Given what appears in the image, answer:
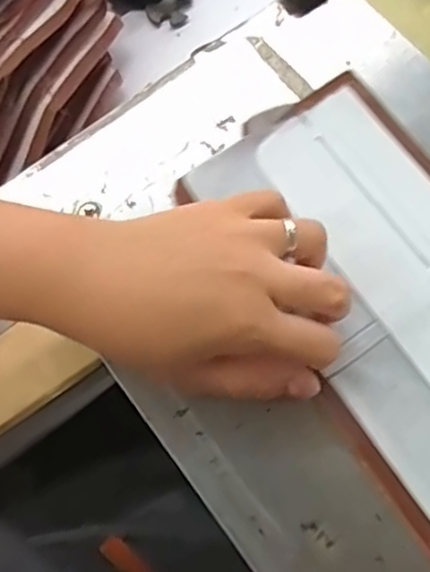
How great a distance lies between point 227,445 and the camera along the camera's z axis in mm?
305

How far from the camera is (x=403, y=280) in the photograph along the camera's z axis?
318 mm

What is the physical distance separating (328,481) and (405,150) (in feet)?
0.553

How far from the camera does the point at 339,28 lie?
356 millimetres

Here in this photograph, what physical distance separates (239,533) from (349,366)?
86 millimetres

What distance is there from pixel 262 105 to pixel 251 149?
0.089 feet

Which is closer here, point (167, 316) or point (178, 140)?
point (167, 316)

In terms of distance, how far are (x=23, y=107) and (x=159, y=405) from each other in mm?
239

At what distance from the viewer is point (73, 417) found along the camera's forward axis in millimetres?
524

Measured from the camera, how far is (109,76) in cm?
48.2

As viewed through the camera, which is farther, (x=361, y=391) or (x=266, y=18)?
(x=266, y=18)

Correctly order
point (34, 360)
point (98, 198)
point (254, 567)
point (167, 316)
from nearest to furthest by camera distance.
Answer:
point (167, 316), point (254, 567), point (98, 198), point (34, 360)

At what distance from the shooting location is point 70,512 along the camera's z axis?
0.491m

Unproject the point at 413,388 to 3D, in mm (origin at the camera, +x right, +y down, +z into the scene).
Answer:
(93, 46, 307)

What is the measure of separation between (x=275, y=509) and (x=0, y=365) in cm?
22.8

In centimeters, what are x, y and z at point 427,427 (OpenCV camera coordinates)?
(9.7, 6.2, 30.3)

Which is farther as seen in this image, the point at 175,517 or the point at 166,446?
the point at 175,517

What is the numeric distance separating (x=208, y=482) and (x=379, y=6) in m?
0.279

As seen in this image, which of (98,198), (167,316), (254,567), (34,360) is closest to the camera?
(167,316)

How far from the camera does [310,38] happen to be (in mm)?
357

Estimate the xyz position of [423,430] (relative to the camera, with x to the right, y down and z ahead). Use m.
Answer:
(0.095, 0.063, 0.303)

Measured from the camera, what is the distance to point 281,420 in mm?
306

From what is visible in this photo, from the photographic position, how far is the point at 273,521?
0.298m
